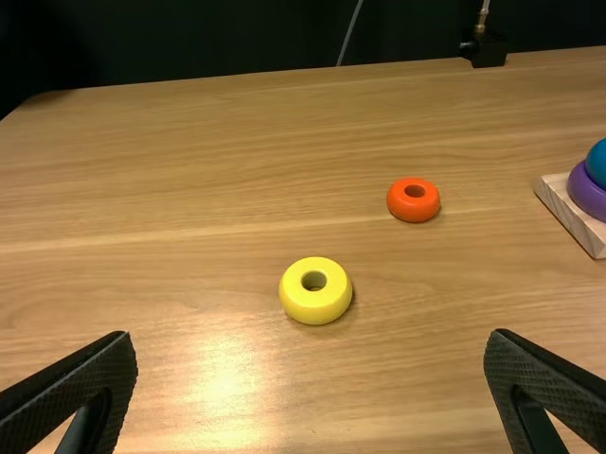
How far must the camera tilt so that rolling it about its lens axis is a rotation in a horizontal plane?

Approx. 47 degrees

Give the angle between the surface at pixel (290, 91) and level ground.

Approx. 0 degrees

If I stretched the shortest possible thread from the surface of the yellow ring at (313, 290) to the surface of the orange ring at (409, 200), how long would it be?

Approx. 7.9 cm

